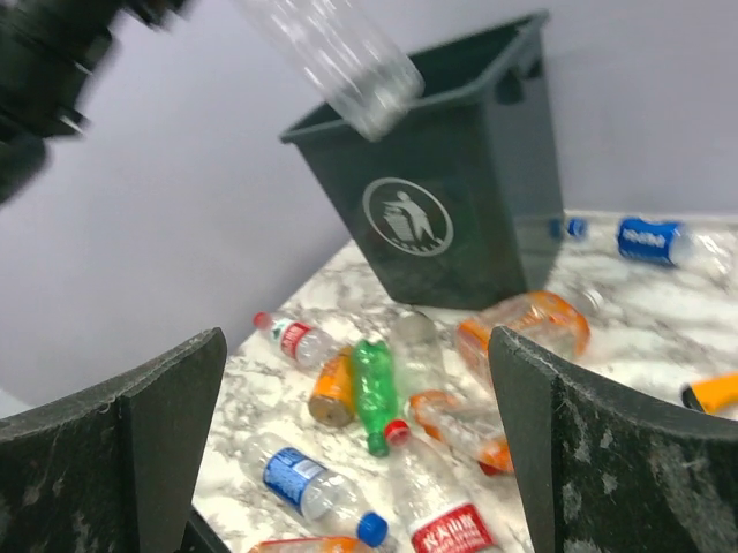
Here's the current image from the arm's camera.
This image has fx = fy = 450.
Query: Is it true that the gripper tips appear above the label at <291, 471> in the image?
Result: Yes.
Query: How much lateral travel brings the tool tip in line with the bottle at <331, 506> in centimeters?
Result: Left 3.9 cm.
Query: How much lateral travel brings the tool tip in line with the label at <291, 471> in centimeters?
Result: Left 9.0 cm.
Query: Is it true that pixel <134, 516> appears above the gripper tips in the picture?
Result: No.
